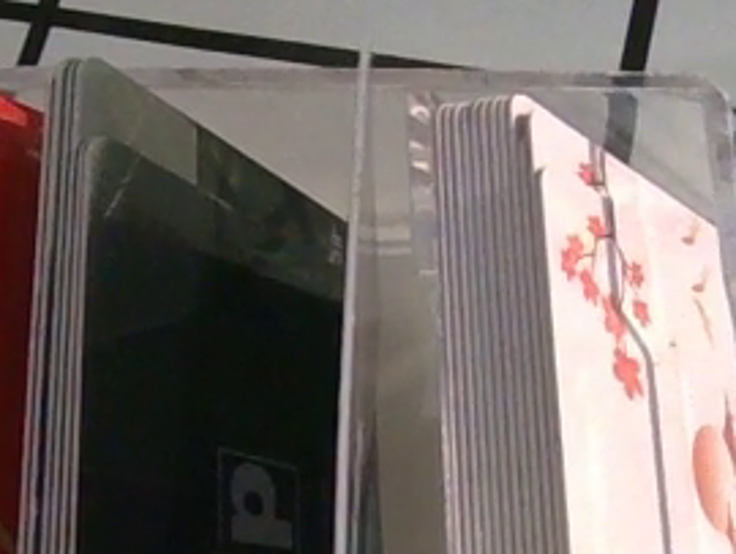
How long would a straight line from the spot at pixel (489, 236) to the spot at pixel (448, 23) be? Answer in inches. About 3.2 in apart.
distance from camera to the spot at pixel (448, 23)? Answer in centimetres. The spot at pixel (448, 23) sits about 18.4 cm away.
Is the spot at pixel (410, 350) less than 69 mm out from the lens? no
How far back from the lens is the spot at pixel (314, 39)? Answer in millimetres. About 185 mm.
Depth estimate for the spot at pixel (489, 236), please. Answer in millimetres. 112 mm, roughly.
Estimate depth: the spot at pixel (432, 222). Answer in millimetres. Around 113 mm.
